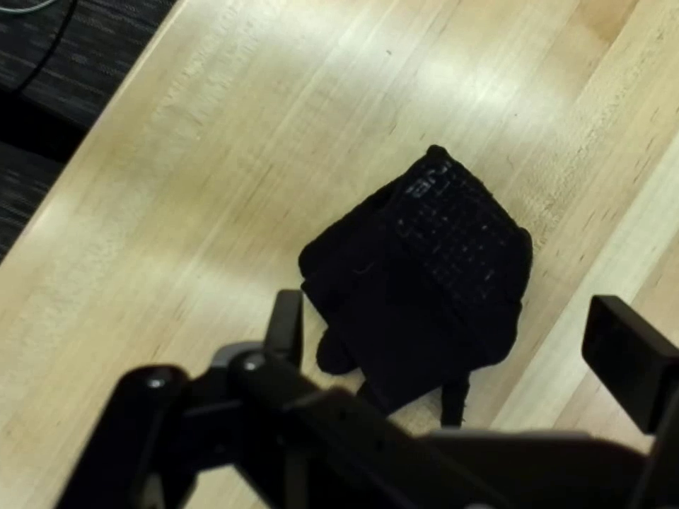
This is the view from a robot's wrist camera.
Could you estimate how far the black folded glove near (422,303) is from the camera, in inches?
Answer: 9.4
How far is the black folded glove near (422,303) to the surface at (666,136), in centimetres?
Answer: 15.8
